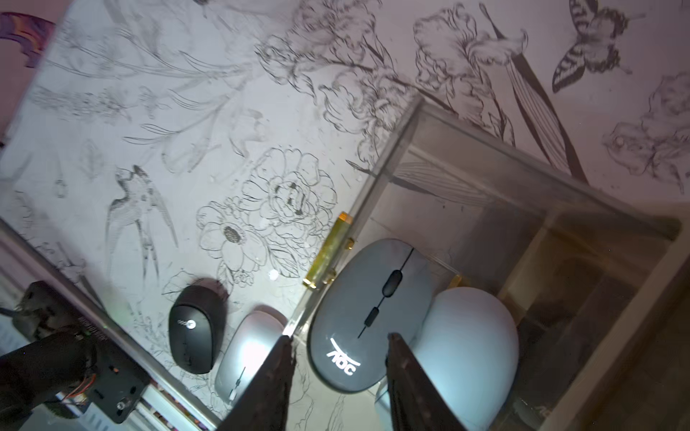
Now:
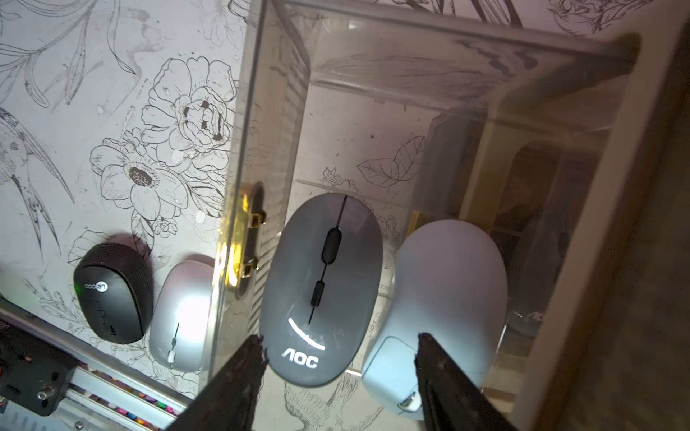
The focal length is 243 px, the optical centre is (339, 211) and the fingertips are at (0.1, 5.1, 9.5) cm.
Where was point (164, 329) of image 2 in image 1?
[231, 369]
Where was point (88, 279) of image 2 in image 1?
[182, 315]
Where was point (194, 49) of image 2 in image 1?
[291, 143]
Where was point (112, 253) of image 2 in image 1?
[200, 295]
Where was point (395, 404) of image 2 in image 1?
out of view
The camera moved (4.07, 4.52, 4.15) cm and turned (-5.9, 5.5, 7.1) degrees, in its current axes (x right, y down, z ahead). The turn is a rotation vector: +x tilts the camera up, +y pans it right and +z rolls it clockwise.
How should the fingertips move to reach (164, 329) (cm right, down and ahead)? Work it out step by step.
Match in image 1: (231, 369)
Lens distortion: small
Corrected for the turn = (231, 369) rotated by (5.9, -5.5, -7.1) degrees = (229, 354)
Shift in x = 229 - 164 = 65 px
Pixels from centre = 229 - 339 = -110 px
Depth = (focal length × move right - pixels from centre × move ahead) / shift = (243 × 4.07 - (-110) × 4.15) / 65 = (989.01 - (-456.5)) / 65 = 1445.51 / 65 = 22.2 cm
Right of the camera ≈ -16.0 cm
Down from the camera ≈ 10.2 cm
From the fingertips = (right, down, depth) - fingertips = (-16.0, 10.2, 22.2) - (0.1, 5.1, 9.5) = (-16.1, 5.1, 12.7) cm
Between the fingers? no
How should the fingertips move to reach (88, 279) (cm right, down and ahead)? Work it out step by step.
Match in image 1: (182, 315)
Lens distortion: small
Corrected for the turn = (182, 315) rotated by (5.9, -5.5, -7.1) degrees = (168, 312)
Shift in x = 168 - 88 = 80 px
Pixels from centre = 168 - 339 = -171 px
Depth = (focal length × move right - pixels from centre × move ahead) / shift = (243 × 4.07 - (-171) × 4.15) / 80 = (989.01 - (-709.65)) / 80 = 1698.66 / 80 = 21.2 cm
Right of the camera ≈ -21.9 cm
Down from the camera ≈ 5.6 cm
From the fingertips = (right, down, depth) - fingertips = (-21.9, 5.6, 21.2) - (0.1, 5.1, 9.5) = (-22.0, 0.5, 11.7) cm
Between the fingers? no
